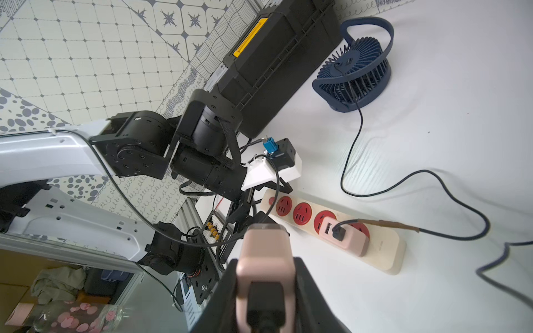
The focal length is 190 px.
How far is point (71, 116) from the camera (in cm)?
53.9
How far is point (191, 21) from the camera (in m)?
0.627
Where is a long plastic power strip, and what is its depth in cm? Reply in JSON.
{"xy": [304, 214], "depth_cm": 31.8}
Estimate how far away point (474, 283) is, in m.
0.185
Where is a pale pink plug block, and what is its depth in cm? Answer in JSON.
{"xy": [354, 243], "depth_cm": 22.5}
